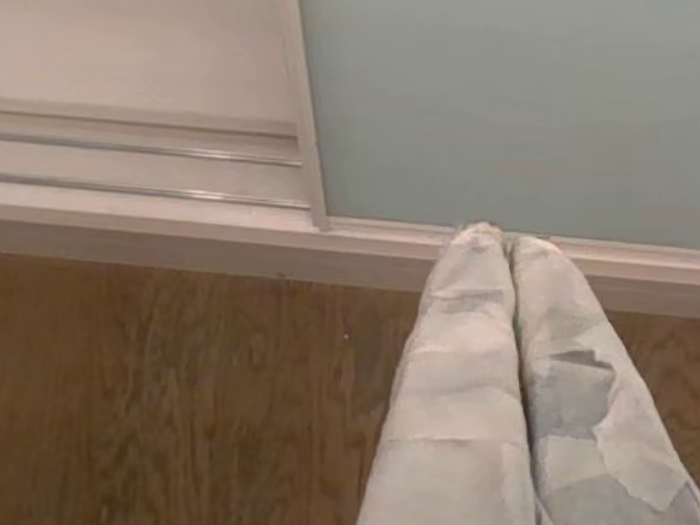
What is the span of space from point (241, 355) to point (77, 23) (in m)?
0.348

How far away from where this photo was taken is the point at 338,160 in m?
0.673

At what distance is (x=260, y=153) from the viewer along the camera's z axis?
31.57 inches

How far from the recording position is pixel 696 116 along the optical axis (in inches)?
22.48

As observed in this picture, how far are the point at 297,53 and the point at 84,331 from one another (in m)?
0.370

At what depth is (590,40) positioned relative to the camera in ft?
1.729

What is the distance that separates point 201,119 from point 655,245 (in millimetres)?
404

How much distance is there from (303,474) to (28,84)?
42.5cm

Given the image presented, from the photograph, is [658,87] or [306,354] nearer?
[658,87]

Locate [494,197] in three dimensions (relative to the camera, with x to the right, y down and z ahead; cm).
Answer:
(11.1, -4.9, 68.6)

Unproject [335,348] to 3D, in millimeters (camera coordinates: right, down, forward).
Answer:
(-10, 76, 796)

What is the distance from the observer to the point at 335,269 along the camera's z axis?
805 millimetres

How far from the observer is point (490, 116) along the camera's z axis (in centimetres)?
60.4

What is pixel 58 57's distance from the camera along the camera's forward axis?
85.2 cm

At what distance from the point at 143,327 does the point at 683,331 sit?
47.8 centimetres

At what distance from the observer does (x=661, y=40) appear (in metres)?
0.519

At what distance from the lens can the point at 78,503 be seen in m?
0.739

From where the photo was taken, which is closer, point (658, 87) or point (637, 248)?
point (658, 87)

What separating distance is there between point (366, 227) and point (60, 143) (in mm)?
283

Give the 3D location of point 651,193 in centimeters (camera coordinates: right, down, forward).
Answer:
(22.2, -5.1, 65.3)

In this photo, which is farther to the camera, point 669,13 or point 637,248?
point 637,248
